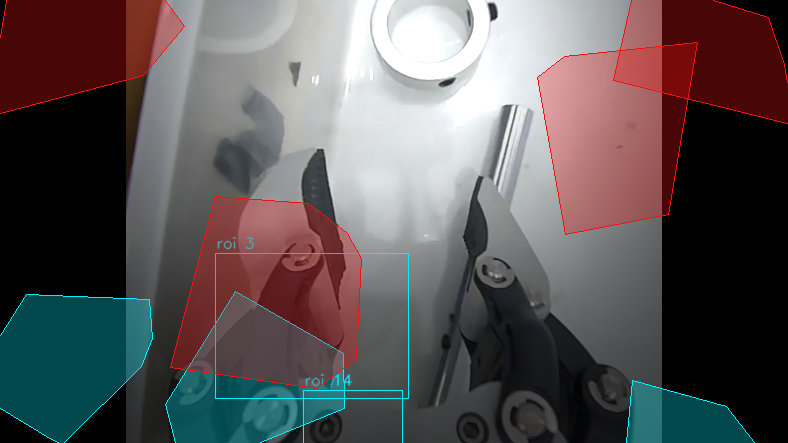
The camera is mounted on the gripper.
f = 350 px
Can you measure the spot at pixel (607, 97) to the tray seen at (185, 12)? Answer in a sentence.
The distance of the spot at pixel (607, 97) from the tray seen at (185, 12) is about 15.9 cm.

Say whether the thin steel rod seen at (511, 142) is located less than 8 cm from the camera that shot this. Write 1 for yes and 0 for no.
0

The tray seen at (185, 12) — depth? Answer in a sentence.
The camera sees the tray seen at (185, 12) at a depth of 6.7 cm.

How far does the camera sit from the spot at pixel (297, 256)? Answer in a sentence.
The camera's distance to the spot at pixel (297, 256) comes out to 9.4 cm.

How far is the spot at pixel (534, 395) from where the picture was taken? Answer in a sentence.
As far as I can tell, the spot at pixel (534, 395) is 6.6 cm from the camera.

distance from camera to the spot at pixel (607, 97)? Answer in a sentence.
From the lens, the spot at pixel (607, 97) is about 14.5 cm away.

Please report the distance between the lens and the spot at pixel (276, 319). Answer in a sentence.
Relative to the camera, the spot at pixel (276, 319) sits at a depth of 8.1 cm.

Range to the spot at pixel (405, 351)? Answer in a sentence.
The range from the camera to the spot at pixel (405, 351) is 15.4 cm.

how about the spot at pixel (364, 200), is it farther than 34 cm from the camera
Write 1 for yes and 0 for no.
0

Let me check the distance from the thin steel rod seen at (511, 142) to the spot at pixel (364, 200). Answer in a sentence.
In the real scene, the thin steel rod seen at (511, 142) and the spot at pixel (364, 200) are separated by 6.8 cm, point to point.

